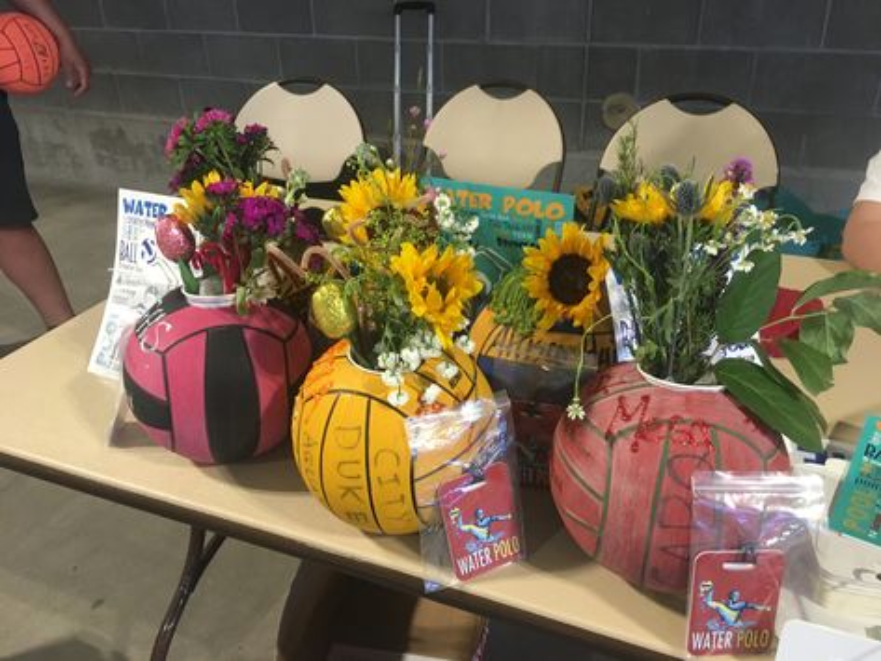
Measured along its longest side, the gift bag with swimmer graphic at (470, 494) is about 0.19 m.
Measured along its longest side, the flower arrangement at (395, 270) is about 0.26 m.
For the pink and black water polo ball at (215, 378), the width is 0.20 m.
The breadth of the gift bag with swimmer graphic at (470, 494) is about 0.09 m.
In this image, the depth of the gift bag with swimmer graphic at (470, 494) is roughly 1.22 m.
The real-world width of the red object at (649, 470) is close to 0.21 m.
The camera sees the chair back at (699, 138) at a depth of 2.73 m.
